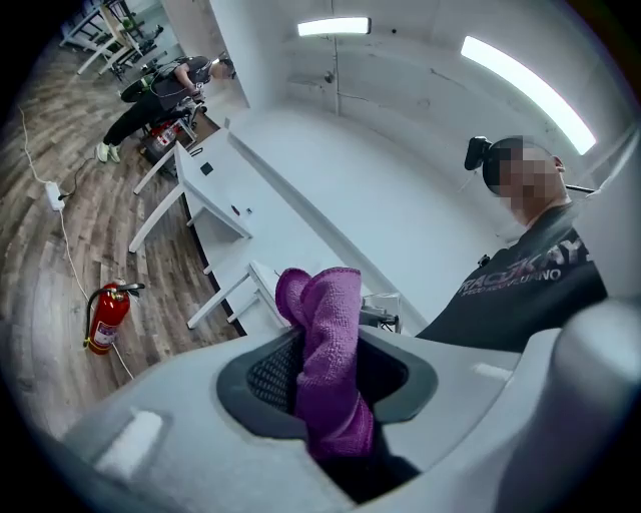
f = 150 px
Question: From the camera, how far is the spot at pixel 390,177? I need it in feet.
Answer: 5 ft.

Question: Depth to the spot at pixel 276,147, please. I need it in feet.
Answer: 6 ft.

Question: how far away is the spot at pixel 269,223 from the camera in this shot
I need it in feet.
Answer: 5 ft.

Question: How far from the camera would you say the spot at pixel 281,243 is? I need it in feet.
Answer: 5 ft.

